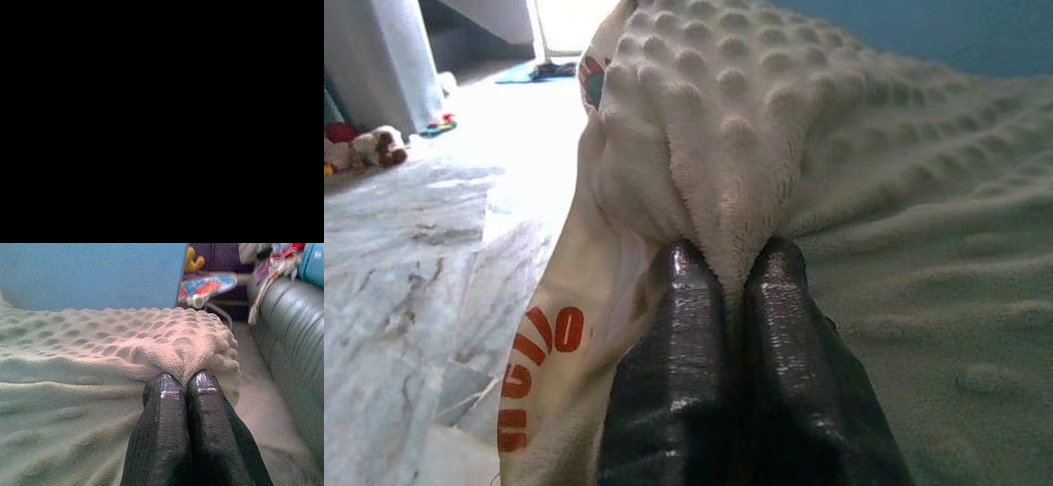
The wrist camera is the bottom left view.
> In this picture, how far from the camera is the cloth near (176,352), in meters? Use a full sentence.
Measured from the camera, the cloth near (176,352) is 0.103m away.
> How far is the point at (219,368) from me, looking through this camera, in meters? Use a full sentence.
The estimated depth of the point at (219,368) from the camera is 0.116m.
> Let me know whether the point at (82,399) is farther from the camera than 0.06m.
Yep
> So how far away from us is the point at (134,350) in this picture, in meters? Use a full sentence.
Relative to the camera, the point at (134,350) sits at a depth of 0.115m.
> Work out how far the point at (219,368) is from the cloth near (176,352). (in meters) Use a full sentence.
The real-world distance between the point at (219,368) and the cloth near (176,352) is approximately 0.027m.
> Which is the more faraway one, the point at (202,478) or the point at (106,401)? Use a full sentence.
From the camera's viewpoint, the farther of the point at (202,478) and the point at (106,401) is the point at (106,401).
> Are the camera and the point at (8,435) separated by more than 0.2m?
Nope
